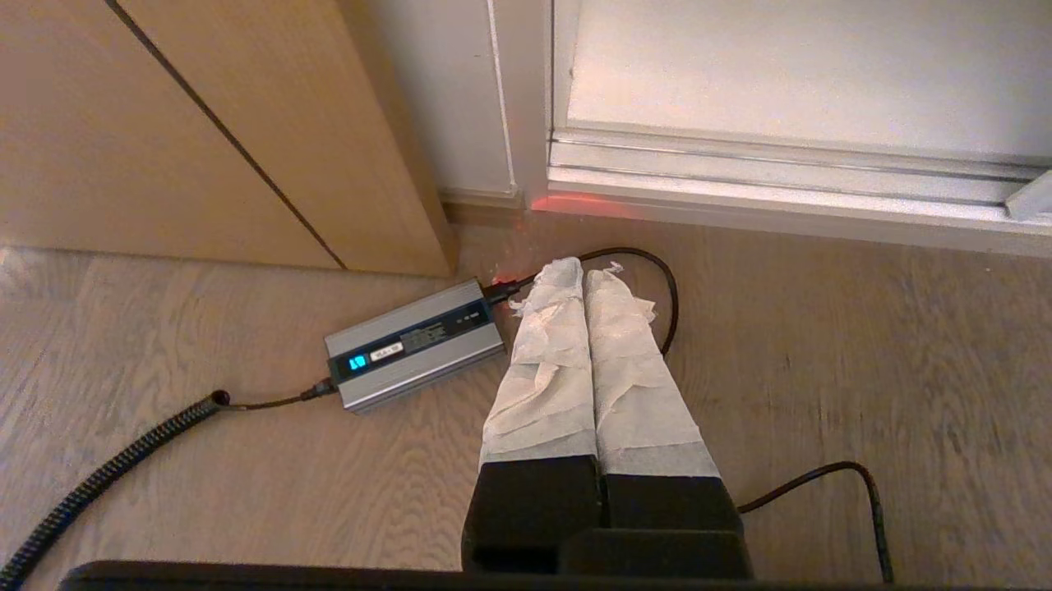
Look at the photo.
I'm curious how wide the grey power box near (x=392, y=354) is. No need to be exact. About 11 cm
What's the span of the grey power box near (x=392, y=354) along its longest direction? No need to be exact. About 22 cm
